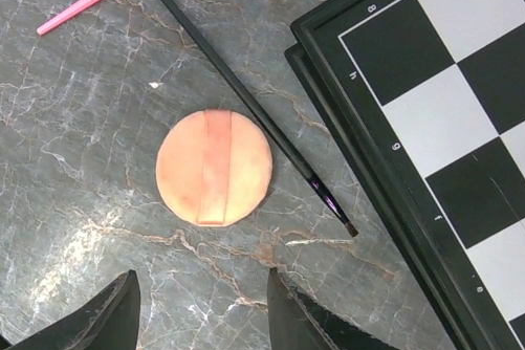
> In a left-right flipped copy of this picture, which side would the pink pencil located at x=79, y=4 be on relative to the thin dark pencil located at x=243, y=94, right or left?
right
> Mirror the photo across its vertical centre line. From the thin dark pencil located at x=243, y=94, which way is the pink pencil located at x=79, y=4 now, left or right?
right
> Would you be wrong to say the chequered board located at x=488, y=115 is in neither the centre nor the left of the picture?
no
